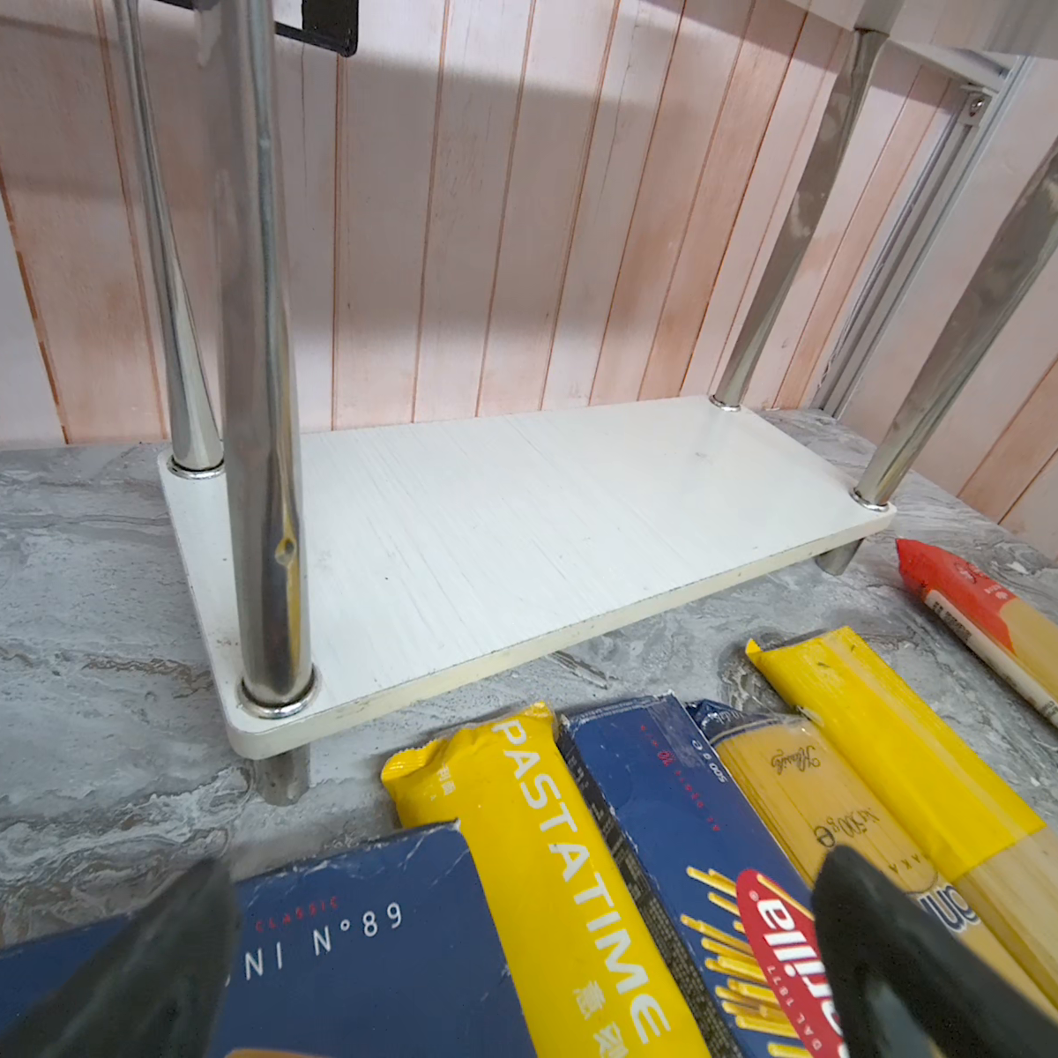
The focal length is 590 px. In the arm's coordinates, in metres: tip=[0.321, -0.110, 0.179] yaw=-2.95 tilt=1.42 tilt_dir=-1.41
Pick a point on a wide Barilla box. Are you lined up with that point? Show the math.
Wide Barilla box: pixel (367, 967)
Spot straight below the gripper: below the picture
Gap right in the picture: about -0.026 m
Gap up in the picture: about 0.028 m
Picture right, in the arm's axes = (cos(yaw), sin(yaw)) = (cos(-2.95), sin(-2.95)) = (-0.982, -0.190)
Picture up, in the arm's axes = (-sin(yaw), cos(yaw)) = (0.190, -0.982)
Move = gap right * picture right + gap up * picture up = -0.026 * (-0.982, -0.190) + 0.028 * (0.190, -0.982) = (0.031, -0.023) m
New position = tip + move = (0.321, -0.110) + (0.031, -0.023) = (0.352, -0.133) m
Length of the move = sqrt(0.031^2 + (-0.023)^2) = 0.039 m
Lined up (within 0.02 m)? 0.039 >= 0.02, so no
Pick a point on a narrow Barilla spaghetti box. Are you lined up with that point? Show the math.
Narrow Barilla spaghetti box: pixel (719, 890)
Spot straight below the gripper: below the picture
Gap right in the picture: about 0.105 m
Gap up in the picture: about 0.071 m
Picture right, in the arm's axes = (cos(yaw), sin(yaw)) = (cos(-2.95), sin(-2.95)) = (-0.982, -0.190)
Picture up, in the arm's axes = (-sin(yaw), cos(yaw)) = (0.190, -0.982)
Move = gap right * picture right + gap up * picture up = 0.105 * (-0.982, -0.190) + 0.071 * (0.190, -0.982) = (-0.090, -0.090) m
New position = tip + move = (0.321, -0.110) + (-0.090, -0.090) = (0.231, -0.200) m
Length of the move = sqrt((-0.090)^2 + (-0.090)^2) = 0.127 m
Lined up (within 0.02 m)? 0.127 >= 0.02, so no
